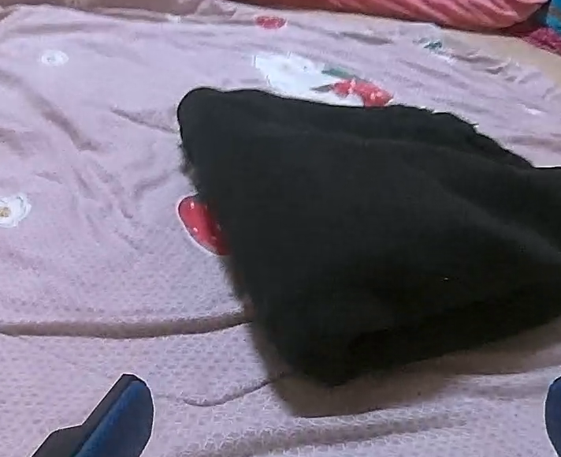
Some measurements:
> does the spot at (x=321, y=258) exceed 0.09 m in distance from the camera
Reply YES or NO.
YES
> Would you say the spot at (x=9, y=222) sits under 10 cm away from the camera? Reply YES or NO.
NO
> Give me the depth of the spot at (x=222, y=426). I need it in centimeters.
Roughly 17.6 cm.
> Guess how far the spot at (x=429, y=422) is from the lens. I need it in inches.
Estimated at 7.3 in.
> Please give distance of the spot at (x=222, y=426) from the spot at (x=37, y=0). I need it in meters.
It's about 0.617 m.
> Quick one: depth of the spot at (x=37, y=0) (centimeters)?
Depth: 54.6 cm.
